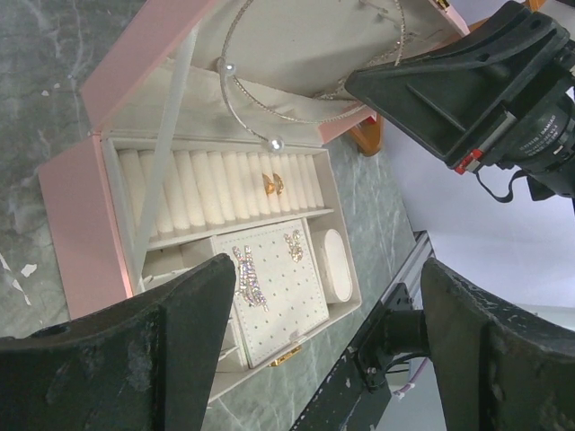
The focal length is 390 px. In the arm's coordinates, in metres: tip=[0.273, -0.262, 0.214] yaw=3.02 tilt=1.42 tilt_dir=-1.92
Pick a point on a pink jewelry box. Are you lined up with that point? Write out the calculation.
Pink jewelry box: pixel (299, 44)
Where the gripper would land if lowered vertically: (74, 311)
Gap right in the picture ≈ 0.017 m
Gap up in the picture ≈ 0.154 m
Picture right, in the arm's axes = (cos(yaw), sin(yaw)) = (cos(3.02), sin(3.02)) = (-0.993, 0.121)
Picture up, in the arm's axes = (-sin(yaw), cos(yaw)) = (-0.121, -0.993)
Move = gap right * picture right + gap up * picture up = 0.017 * (-0.993, 0.121) + 0.154 * (-0.121, -0.993) = (-0.036, -0.151) m
New position = tip + move = (0.273, -0.262) + (-0.036, -0.151) = (0.237, -0.413) m
Distance to move = sqrt((-0.036)^2 + (-0.151)^2) = 0.155 m
Lined up (within 0.02 m)? 0.155 >= 0.02, so no
